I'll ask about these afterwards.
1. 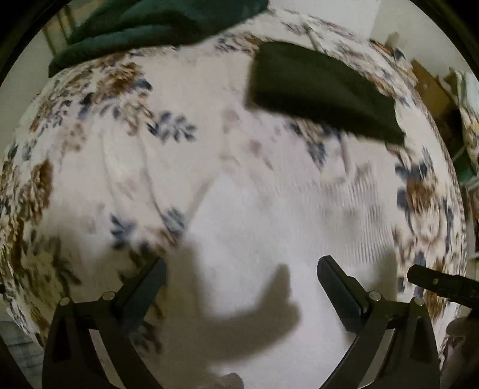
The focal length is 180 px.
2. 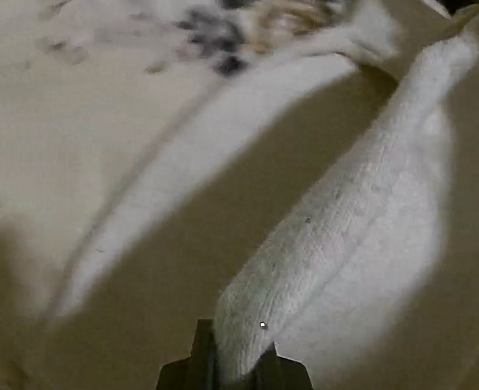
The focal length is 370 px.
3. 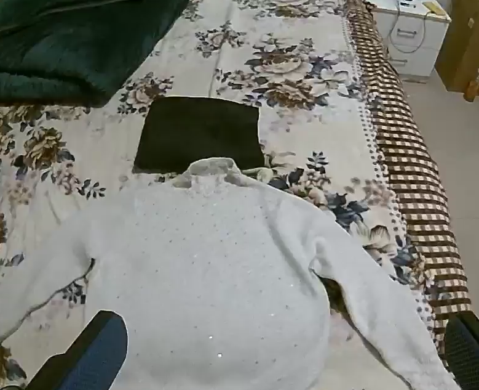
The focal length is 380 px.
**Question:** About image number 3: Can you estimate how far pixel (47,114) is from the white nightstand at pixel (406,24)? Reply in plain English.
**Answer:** Somewhere around 164.0 cm.

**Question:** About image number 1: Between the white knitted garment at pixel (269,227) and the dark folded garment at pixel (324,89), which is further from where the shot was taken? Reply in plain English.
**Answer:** The dark folded garment is the farther one.

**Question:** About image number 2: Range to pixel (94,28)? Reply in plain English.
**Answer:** 22.9 cm.

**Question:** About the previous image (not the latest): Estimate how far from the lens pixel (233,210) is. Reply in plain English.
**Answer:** The depth is 21.7 cm.

